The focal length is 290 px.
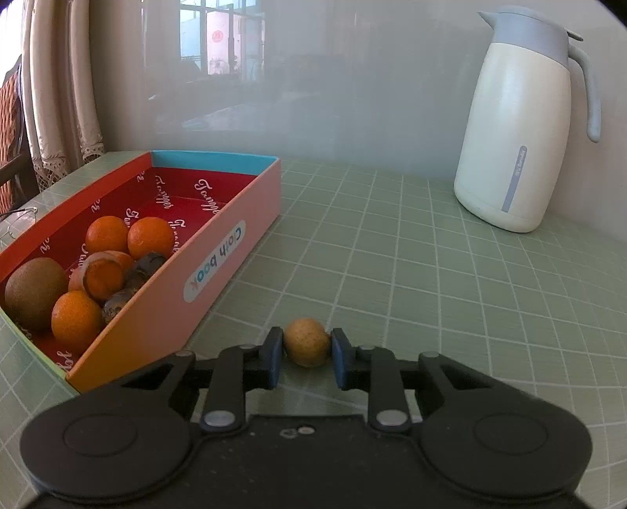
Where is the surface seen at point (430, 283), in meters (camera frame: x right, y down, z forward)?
(0.096, 0.013, 0.218)

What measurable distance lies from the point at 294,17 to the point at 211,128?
0.815ft

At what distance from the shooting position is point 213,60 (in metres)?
0.39

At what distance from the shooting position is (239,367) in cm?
8.1

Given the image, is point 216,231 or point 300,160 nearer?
point 216,231

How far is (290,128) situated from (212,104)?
156 millimetres

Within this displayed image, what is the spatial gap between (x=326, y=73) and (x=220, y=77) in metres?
0.19

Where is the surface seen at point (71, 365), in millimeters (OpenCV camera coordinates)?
(-155, 64, 138)

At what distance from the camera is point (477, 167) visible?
0.28 metres

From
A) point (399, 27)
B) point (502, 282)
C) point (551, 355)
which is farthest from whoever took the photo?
point (399, 27)

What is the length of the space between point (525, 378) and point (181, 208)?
348 mm

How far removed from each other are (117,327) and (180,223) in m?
0.19

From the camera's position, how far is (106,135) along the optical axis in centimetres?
54.4

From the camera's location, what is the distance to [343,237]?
26.4 centimetres

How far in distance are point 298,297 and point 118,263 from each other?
0.409 ft

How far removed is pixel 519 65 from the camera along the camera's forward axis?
0.19m

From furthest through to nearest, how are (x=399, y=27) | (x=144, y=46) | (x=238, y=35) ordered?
(x=144, y=46) → (x=238, y=35) → (x=399, y=27)

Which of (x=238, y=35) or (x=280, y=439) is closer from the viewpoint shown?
(x=280, y=439)

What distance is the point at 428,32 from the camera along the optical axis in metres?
0.28

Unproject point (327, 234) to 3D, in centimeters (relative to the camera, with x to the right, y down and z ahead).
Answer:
(1.7, -3.0, 26.6)

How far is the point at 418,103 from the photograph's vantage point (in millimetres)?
348

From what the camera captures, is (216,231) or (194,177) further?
(194,177)

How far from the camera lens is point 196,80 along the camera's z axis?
42.0 centimetres
